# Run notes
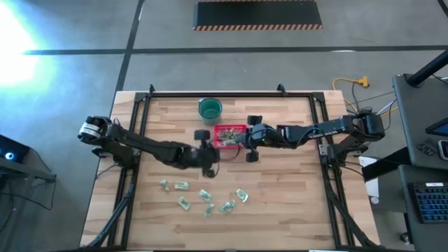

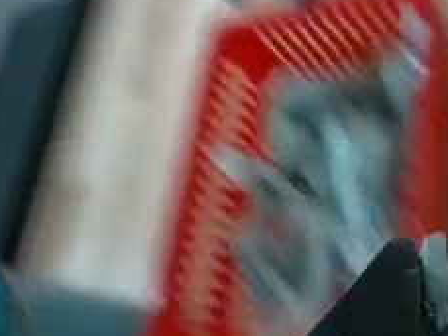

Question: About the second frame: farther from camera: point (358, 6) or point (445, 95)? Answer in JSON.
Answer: {"value": "point (358, 6)"}

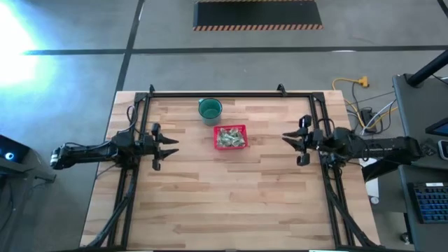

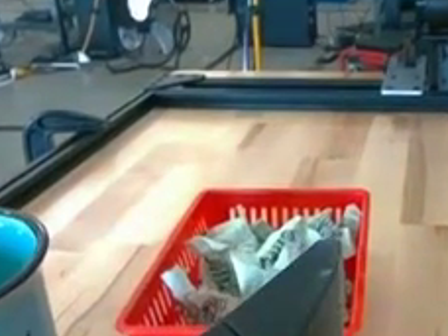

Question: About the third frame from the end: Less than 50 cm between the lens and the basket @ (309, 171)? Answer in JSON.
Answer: {"value": true}

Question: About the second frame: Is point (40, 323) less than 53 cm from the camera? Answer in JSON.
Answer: {"value": true}

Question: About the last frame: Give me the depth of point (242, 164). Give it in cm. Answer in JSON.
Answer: {"value_cm": 47.8}

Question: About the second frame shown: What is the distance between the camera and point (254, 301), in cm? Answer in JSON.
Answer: {"value_cm": 26.0}

